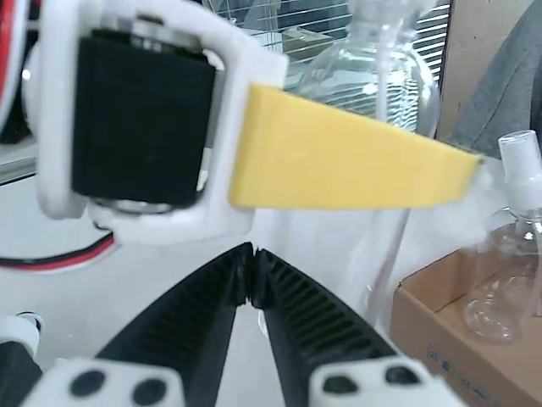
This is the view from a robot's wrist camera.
camera-to-spot at x=464, y=254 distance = 344 mm
the spot at x=464, y=254 to the spot at x=106, y=367 straight line = 337 mm
the spot at x=399, y=387 camera range = 72 mm
farther of the spot at x=106, y=367 and the spot at x=22, y=287 = the spot at x=22, y=287
distance camera to the spot at x=148, y=388 = 71 mm
